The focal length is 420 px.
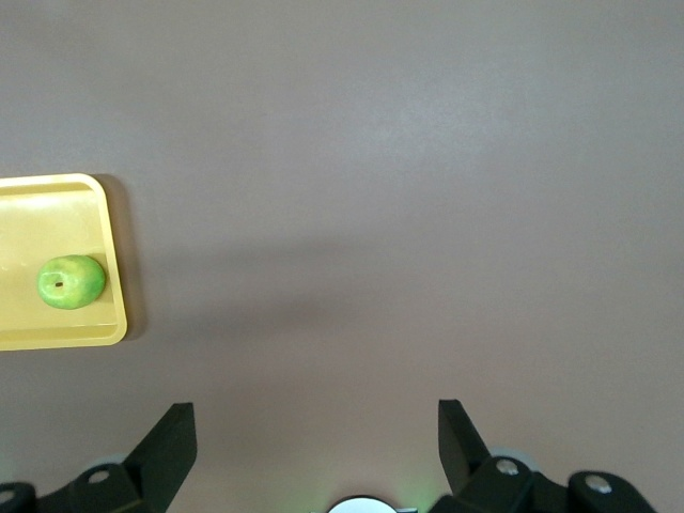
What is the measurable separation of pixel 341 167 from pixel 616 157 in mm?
394

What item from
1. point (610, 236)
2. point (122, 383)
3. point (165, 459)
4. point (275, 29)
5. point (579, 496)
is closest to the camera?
point (579, 496)

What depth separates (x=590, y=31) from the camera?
21.89 inches

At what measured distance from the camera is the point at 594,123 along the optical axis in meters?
0.58

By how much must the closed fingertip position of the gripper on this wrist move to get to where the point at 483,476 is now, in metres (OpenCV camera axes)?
(0.046, -0.005, -0.061)

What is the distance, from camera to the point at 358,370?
0.67 metres

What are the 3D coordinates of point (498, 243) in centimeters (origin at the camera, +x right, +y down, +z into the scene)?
(23.0, -2.3, 61.6)

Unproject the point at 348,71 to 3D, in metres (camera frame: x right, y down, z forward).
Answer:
(0.006, -0.263, 0.578)

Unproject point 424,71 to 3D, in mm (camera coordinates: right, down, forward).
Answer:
(112, -261, 574)

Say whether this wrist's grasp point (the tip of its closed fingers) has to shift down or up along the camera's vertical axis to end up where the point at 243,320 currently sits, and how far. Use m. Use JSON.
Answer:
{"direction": "down", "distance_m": 0.038}

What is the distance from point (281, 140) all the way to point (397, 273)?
0.26 m

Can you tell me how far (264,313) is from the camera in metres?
0.65

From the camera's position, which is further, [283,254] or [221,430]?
[221,430]

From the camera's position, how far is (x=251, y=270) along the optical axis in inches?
25.19

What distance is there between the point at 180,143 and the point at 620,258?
0.68m

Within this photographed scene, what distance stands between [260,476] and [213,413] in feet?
0.46

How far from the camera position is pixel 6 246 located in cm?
64.2

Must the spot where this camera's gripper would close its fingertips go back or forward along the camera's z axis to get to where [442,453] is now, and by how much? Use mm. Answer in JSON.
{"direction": "back", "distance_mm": 22}

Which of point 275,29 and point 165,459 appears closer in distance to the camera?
point 165,459

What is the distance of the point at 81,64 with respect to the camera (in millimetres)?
590

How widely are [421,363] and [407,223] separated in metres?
0.23

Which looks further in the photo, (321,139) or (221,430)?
(221,430)

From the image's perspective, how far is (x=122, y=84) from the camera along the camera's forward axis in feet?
1.95

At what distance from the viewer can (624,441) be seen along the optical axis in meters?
0.67

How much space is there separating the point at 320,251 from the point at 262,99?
23.5cm

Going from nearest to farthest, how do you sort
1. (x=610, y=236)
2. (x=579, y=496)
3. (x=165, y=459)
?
1. (x=579, y=496)
2. (x=165, y=459)
3. (x=610, y=236)

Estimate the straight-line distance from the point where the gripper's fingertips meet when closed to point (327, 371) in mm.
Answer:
518
